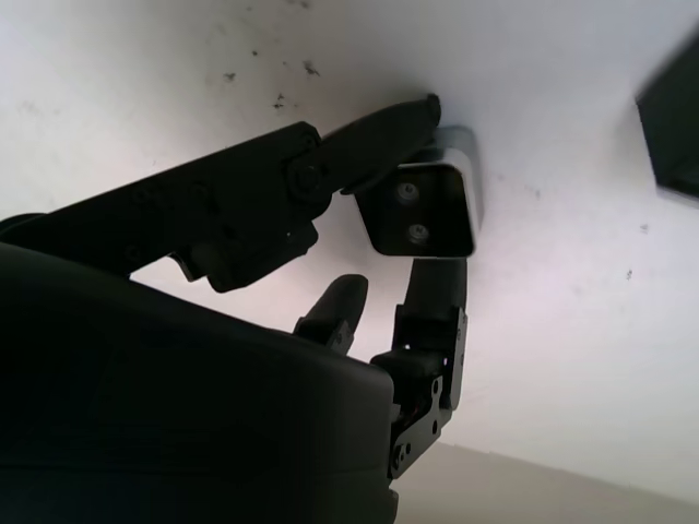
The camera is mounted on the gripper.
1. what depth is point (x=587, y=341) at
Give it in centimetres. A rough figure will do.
26 cm
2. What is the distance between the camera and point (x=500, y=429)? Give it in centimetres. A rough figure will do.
49 cm
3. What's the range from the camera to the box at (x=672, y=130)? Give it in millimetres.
105 mm
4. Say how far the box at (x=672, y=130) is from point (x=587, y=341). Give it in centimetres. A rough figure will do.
19 cm
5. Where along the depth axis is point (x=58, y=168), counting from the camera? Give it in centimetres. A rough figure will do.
23 cm
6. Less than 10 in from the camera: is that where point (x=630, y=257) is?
yes
